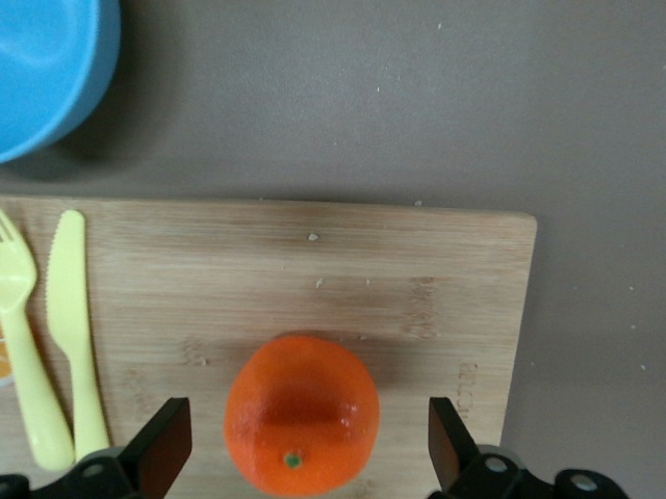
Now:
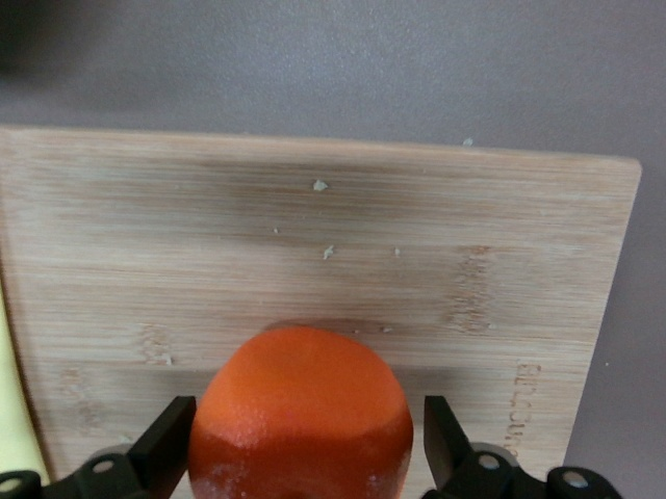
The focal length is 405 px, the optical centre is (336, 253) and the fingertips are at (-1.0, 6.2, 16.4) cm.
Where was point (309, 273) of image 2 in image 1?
[306, 298]
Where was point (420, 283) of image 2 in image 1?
[386, 304]
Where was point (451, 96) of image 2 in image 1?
[404, 172]
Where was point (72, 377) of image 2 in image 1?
[132, 375]
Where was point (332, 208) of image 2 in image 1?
[322, 252]
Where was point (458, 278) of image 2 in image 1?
[412, 300]
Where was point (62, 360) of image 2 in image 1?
[126, 362]
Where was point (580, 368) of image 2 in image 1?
[506, 366]
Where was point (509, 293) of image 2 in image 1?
[450, 311]
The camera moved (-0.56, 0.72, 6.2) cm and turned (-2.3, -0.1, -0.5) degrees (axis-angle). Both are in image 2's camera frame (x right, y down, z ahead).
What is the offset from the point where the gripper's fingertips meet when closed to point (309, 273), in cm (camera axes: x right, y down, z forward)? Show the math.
Match in image 1: (306, 298)
Lens distortion: small
Without the rotation = (306, 298) rotated by (2.3, 0.1, 0.5) degrees = (306, 281)
Parallax in y = 281 - 273 = 8 px, too small to triangulate
Depth ~ 15.2 cm
Right of the camera = (x - centre x) * depth / focal length = (309 - 336) * 15.2 / 405 = -1.0 cm
Down from the camera = (y - centre y) * depth / focal length = (273 - 253) * 15.2 / 405 = 0.8 cm
Offset = (right, down, depth) - fingertips = (-1.0, 0.8, 15.2) - (-1.0, 6.2, 16.4) = (0.0, -5.4, -1.2) cm
Would closing now pinch that exact spot? no
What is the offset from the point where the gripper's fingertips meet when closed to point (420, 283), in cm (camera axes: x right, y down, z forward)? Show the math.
Match in image 1: (386, 304)
Lens distortion: small
Without the rotation = (386, 304) rotated by (2.3, 0.1, 0.5) degrees = (386, 288)
Parallax in x = 386 - 420 = -34 px
Pixels from centre = 386 - 336 = 50 px
Depth = (focal length * move right - pixels from centre * move ahead) / parallax = (405 * (-0.56) - 50 * 6.2) / (-34) = (-226.8 - 310) / (-34) = -536.8 / (-34) = 15.8 cm
Right of the camera = (x - centre x) * depth / focal length = (420 - 336) * 15.8 / 405 = 3.3 cm
Down from the camera = (y - centre y) * depth / focal length = (283 - 253) * 15.8 / 405 = 1.2 cm
Offset = (right, down, depth) - fingertips = (3.3, 1.2, 15.8) - (-1.0, 6.2, 16.4) = (4.3, -5.0, -0.6) cm
Would closing now pinch that exact spot? no
